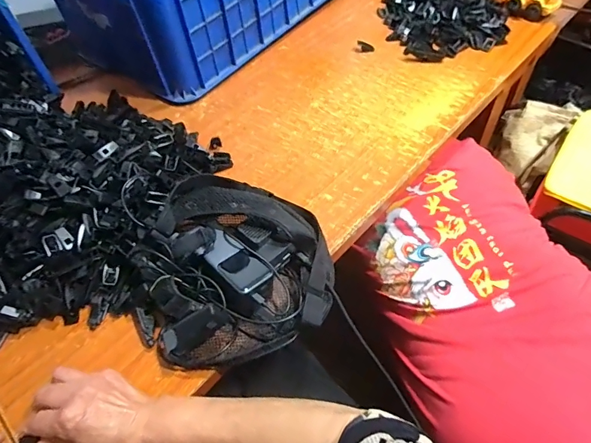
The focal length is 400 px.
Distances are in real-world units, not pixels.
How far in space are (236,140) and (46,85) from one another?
389 millimetres

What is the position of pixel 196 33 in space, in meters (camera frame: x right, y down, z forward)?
(-0.185, -0.352, 0.755)

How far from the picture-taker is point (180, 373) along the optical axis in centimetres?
47.6

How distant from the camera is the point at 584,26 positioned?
144.5 cm

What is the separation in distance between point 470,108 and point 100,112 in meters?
0.697

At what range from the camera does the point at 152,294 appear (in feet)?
1.651

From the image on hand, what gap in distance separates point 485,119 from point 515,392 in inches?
28.37

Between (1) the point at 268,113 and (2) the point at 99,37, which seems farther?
(2) the point at 99,37

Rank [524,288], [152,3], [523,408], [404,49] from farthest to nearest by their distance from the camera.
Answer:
[404,49]
[152,3]
[524,288]
[523,408]

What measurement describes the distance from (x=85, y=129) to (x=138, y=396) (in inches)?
18.69

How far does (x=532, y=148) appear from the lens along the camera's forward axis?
3.646 feet

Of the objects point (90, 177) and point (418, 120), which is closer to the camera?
point (90, 177)

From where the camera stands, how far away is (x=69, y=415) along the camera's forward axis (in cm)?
37.7

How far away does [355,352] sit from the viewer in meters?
0.699

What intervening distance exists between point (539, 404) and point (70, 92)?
1040 millimetres

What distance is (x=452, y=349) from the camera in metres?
0.587

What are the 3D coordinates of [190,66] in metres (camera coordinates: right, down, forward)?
(-0.203, -0.300, 0.780)

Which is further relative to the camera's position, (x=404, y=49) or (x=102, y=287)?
(x=404, y=49)

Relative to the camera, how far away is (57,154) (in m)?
0.593

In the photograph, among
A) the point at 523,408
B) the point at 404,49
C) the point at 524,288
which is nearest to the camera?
the point at 523,408

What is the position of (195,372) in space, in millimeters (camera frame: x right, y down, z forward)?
(-118, 179, 478)

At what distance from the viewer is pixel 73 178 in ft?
1.864

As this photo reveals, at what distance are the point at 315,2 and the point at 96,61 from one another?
21.46 inches
